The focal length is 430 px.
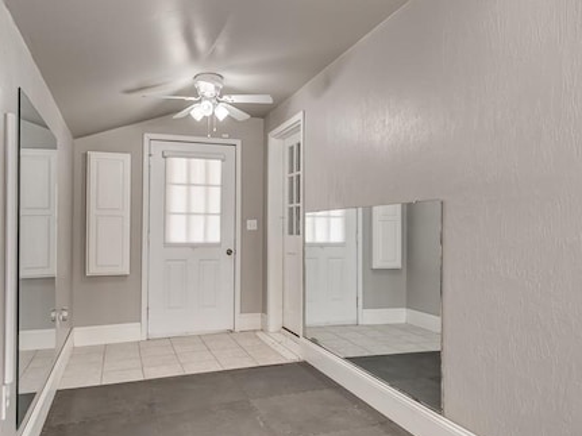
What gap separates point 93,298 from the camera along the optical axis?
4201mm

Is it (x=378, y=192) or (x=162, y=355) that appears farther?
(x=162, y=355)

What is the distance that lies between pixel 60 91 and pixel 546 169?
292 cm

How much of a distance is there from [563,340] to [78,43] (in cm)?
266

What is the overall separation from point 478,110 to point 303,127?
6.59ft

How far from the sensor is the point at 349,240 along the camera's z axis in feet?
10.4

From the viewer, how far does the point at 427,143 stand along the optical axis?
94.1 inches

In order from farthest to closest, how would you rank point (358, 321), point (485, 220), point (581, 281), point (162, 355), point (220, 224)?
point (220, 224), point (162, 355), point (358, 321), point (485, 220), point (581, 281)

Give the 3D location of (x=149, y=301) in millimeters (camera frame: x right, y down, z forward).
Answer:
(-1531, 903, 4436)

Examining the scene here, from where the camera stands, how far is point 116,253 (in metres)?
4.23

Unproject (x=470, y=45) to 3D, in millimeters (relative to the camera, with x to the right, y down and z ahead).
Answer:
(851, -823, 2152)

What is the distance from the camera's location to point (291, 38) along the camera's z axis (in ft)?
9.20

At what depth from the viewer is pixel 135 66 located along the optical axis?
2.75 meters

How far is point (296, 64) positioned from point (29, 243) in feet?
7.41

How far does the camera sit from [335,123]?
132 inches

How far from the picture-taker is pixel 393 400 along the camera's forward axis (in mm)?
2529

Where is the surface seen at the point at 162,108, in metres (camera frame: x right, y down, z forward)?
(-1.25, -1.06, 4.10)

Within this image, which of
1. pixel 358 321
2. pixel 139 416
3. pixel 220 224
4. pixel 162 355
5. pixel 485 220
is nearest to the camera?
pixel 485 220

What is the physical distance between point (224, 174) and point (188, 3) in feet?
9.09

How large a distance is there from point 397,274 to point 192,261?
2.61 m

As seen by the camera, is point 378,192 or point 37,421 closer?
point 37,421

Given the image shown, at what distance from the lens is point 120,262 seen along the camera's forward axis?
4240 millimetres

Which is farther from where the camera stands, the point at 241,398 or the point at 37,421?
the point at 241,398
